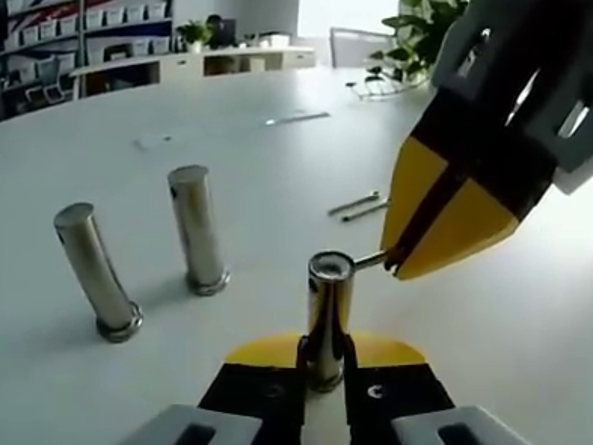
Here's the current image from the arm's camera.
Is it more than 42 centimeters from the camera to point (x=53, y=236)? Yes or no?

No

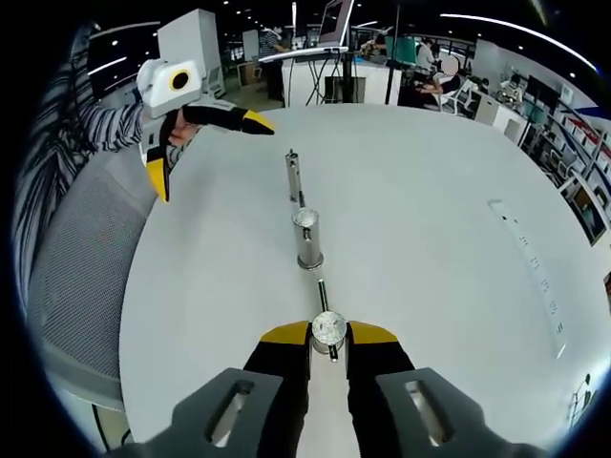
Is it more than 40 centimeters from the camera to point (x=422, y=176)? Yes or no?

No

